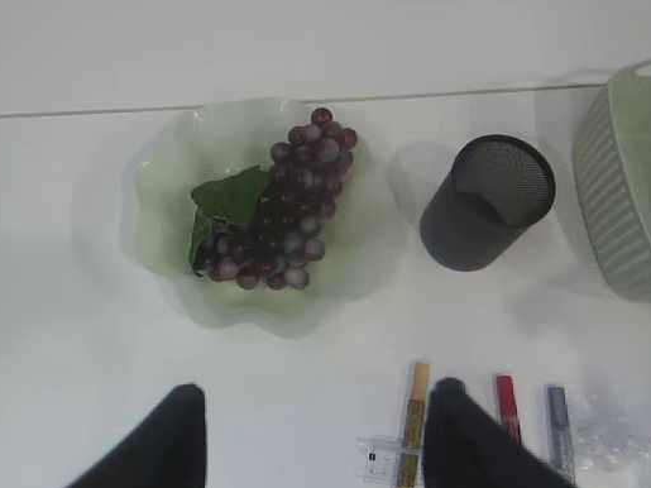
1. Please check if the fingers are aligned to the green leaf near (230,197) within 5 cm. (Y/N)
N
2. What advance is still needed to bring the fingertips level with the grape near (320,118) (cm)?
42.0 cm
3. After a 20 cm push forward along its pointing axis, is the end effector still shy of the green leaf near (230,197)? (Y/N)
Y
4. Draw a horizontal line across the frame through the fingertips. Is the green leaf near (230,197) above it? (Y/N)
Y
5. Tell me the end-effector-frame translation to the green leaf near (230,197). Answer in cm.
6.7 cm left; 6.2 cm down; 39.8 cm forward
